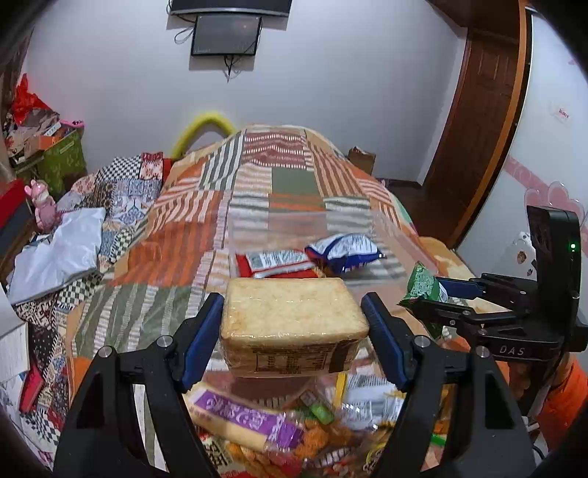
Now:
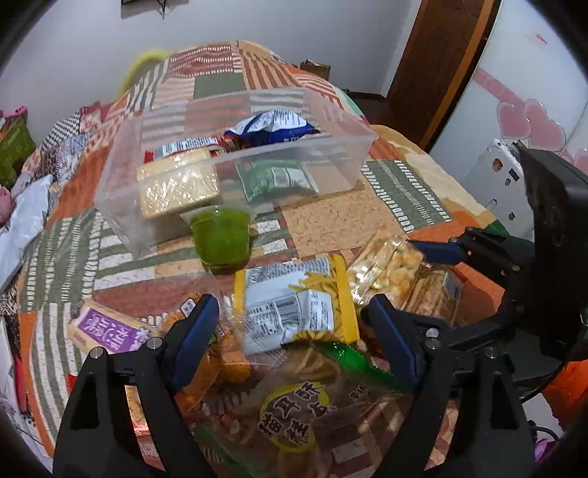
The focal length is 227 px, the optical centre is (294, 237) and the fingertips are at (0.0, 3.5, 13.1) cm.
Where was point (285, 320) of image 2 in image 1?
[374, 412]
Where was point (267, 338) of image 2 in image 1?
[359, 421]
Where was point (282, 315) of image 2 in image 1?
[373, 409]
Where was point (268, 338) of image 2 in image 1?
[360, 421]
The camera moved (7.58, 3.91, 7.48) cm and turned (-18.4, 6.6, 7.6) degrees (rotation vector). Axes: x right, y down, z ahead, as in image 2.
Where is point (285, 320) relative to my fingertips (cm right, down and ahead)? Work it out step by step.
In image 1: (374, 412)
Lens distortion: too large to triangulate
Estimated depth ~ 12.0 cm
Right of the camera ~ -0.5 cm
Down from the camera ~ 4.6 cm
Offset = (right, down, depth) - fingertips = (-0.5, 4.6, 12.0) - (0.0, 3.5, 13.1) = (-0.5, 1.1, -1.1) cm
If I closed now, would that point be between the fingertips? yes
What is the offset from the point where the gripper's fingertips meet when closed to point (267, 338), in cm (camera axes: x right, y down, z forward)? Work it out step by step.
In image 1: (359, 421)
Lens distortion: too large to triangulate
Estimated depth ~ 12.0 cm
Right of the camera ~ -1.6 cm
Down from the camera ~ 5.8 cm
Offset = (right, down, depth) - fingertips = (-1.6, 5.8, 12.0) - (0.0, 3.5, 13.1) = (-1.6, 2.3, -1.1) cm
If I closed now, would that point be between the fingertips? no
